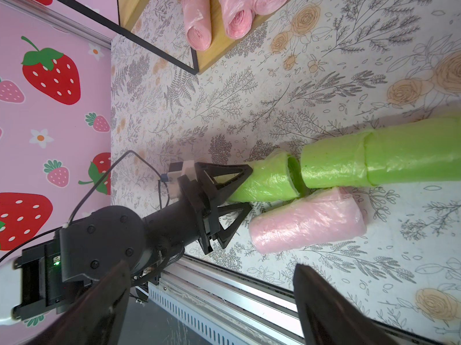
fingertips to the outermost pink roll at pixel <321, 218> (millimetres): 178
fingers to the green roll at pixel <275, 182> forward along the gripper's pointing direction (millimetres): 158
the green roll at pixel <275, 182> left or right of hand: right
